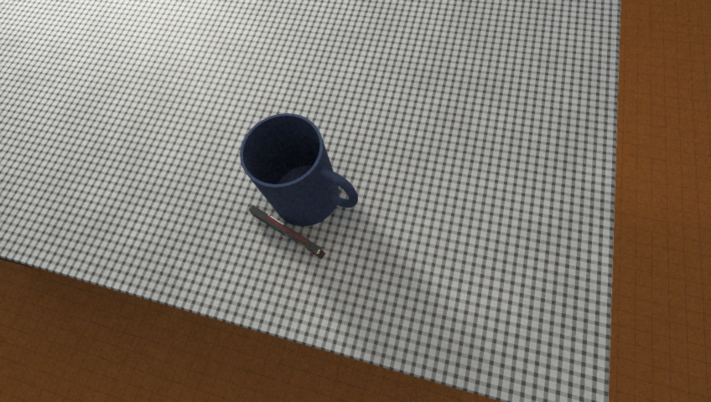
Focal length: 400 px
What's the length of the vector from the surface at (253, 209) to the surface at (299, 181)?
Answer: ~12.2 cm.
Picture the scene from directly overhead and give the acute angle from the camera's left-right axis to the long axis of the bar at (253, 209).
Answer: ~33°.
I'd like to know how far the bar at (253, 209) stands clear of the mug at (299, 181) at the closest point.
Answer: ~0.7 cm.
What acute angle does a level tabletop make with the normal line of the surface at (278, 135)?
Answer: ~0°.
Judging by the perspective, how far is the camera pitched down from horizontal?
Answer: ~66°.
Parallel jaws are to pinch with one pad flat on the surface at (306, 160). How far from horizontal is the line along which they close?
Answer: ~0°.
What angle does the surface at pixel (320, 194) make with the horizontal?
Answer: ~90°.
